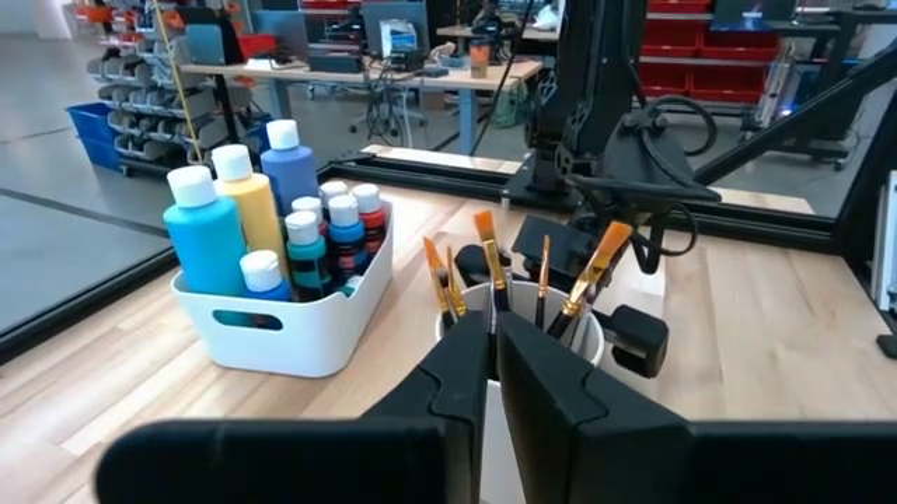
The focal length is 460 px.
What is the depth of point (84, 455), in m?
0.313
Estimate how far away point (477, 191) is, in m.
0.689
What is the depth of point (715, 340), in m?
0.412
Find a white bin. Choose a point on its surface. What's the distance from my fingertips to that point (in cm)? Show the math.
Where the fingertips would meet: pixel (494, 335), depth ≈ 11.0 cm
White bin: pixel (306, 350), depth ≈ 35.8 cm
Forward = object depth - fingertip depth = 35.8 - 11.0 = 24.8 cm
Right of the fingertips ≈ -12.5 cm
Down from the fingertips ≈ 5.6 cm
Distance = √(forward² + right² + down²) = √(24.8² + (-12.5)² + 5.6²) = 28.3 cm
